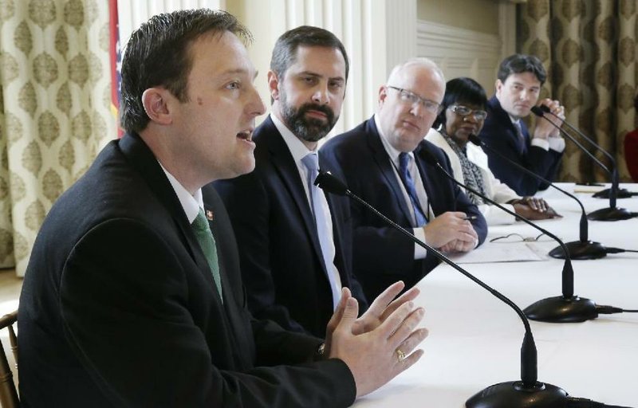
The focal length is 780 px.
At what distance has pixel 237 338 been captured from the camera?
3.98 feet

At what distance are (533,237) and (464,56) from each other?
296 cm

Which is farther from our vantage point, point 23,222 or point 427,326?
point 23,222

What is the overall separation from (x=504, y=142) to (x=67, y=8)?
8.77 feet

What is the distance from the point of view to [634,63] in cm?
554

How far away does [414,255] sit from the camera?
2346mm

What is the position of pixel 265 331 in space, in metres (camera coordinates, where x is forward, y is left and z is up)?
(1.44, 0.10, -0.24)

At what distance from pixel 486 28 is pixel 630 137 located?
1332mm

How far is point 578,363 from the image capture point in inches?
49.8

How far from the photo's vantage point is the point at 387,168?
2.57m

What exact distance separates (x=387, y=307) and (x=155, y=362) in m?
0.47

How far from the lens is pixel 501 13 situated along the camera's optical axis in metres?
5.83

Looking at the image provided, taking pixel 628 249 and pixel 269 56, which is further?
pixel 269 56

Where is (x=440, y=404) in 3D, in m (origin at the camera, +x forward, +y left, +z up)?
(1.10, -0.17, -0.28)

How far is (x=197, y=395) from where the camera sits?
976 mm

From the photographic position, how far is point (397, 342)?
120cm

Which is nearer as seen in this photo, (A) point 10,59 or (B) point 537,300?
(B) point 537,300

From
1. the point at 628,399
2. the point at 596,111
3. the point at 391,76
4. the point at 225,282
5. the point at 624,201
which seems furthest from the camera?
the point at 596,111

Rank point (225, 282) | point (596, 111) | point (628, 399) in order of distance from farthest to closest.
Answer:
point (596, 111)
point (225, 282)
point (628, 399)

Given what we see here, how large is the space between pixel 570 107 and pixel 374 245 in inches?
152

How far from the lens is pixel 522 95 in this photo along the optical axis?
4.04 metres

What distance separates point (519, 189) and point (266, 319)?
2431 mm

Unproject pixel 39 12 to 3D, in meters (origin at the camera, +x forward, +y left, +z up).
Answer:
(4.51, 1.62, 1.11)
